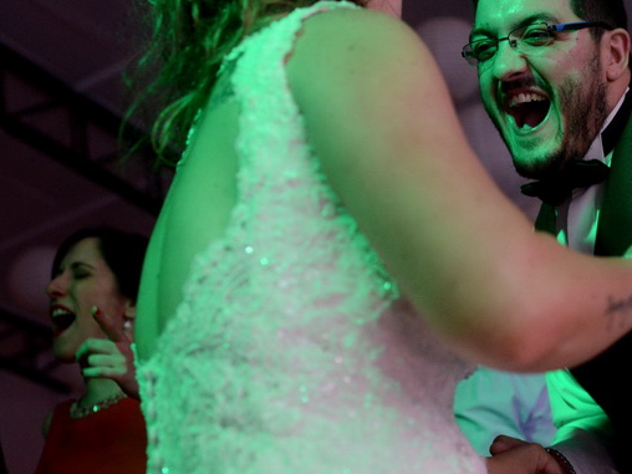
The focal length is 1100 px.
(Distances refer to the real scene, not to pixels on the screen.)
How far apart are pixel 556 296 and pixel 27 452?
1229 centimetres

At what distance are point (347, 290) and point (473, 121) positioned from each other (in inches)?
176

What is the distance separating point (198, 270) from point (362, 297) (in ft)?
0.57

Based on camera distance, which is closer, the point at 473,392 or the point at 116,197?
the point at 473,392

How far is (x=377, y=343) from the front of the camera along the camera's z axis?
1.12 meters

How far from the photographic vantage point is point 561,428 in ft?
7.11

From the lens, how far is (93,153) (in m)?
9.03

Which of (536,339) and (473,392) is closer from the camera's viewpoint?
(536,339)

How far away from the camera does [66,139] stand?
9.06 meters

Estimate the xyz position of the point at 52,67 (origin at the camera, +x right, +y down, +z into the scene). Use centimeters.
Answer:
(-190, -123, 822)

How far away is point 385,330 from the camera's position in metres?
1.12

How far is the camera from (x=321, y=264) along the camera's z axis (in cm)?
111

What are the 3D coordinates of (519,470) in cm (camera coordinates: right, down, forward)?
(34, 39, 179)

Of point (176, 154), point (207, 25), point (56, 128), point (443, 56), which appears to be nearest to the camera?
point (207, 25)

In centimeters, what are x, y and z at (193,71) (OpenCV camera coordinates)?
(-15, -21, 140)

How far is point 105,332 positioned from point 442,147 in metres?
2.29

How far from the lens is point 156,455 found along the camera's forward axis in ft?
4.05

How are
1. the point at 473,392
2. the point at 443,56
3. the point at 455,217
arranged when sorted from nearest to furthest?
the point at 455,217 → the point at 473,392 → the point at 443,56

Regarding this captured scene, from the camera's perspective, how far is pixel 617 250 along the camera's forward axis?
1.86 meters

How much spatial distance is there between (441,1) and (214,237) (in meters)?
5.85

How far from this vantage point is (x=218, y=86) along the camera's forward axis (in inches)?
49.6

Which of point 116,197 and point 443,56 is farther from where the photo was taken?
point 116,197

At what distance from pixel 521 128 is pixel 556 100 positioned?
0.31ft
